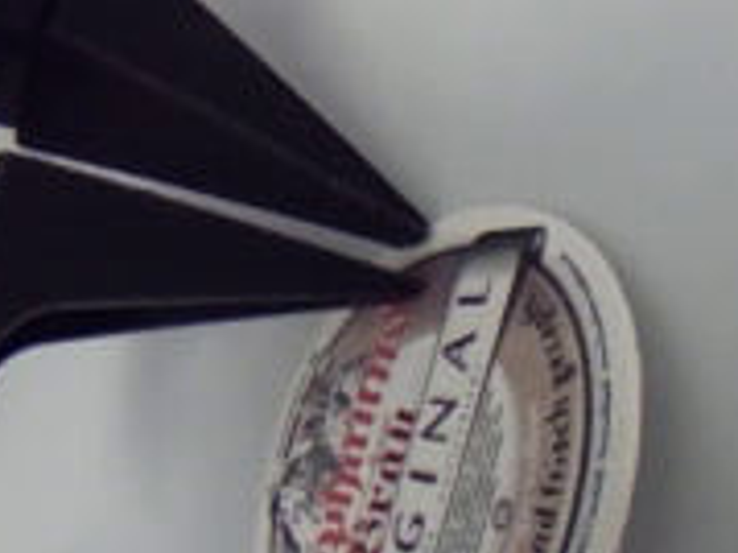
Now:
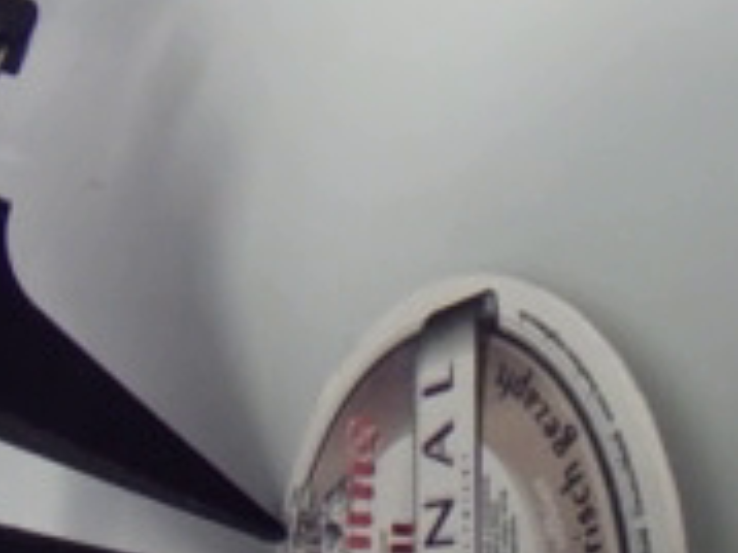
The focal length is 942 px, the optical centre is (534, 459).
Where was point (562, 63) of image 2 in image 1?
out of view
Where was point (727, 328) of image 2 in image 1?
out of view
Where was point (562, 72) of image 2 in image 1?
out of view
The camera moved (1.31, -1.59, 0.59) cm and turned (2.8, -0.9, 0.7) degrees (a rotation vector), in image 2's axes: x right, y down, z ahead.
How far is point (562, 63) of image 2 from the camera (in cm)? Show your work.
Match in image 1: out of view, so can't triangulate
Depth by eye ≈ 13.8 cm
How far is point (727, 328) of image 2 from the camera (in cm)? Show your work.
Match in image 1: out of view, so can't triangulate
Depth by eye ≈ 11.7 cm
